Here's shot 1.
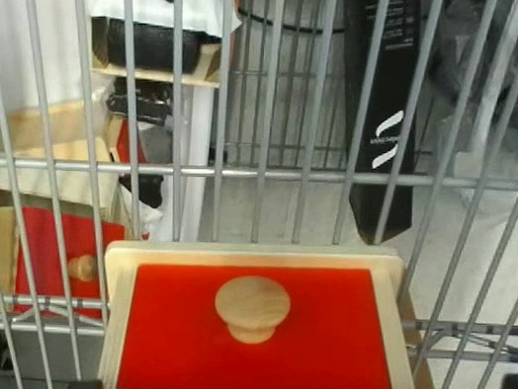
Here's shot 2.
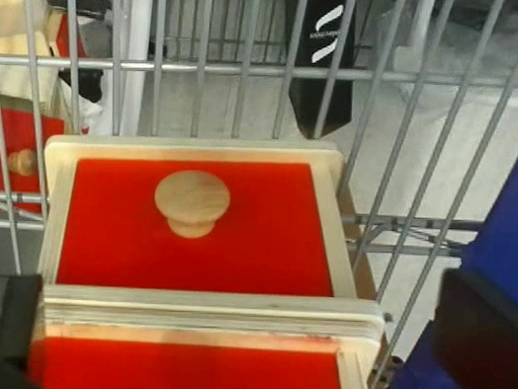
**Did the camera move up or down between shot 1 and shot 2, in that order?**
down

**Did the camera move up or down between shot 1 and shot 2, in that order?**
down

